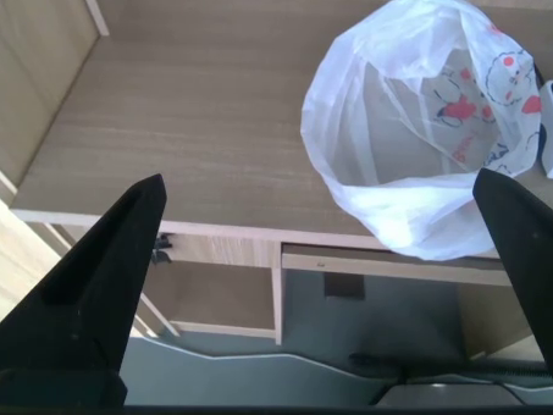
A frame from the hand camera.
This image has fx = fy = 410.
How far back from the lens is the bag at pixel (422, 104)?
55.5 centimeters
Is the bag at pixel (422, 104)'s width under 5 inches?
No
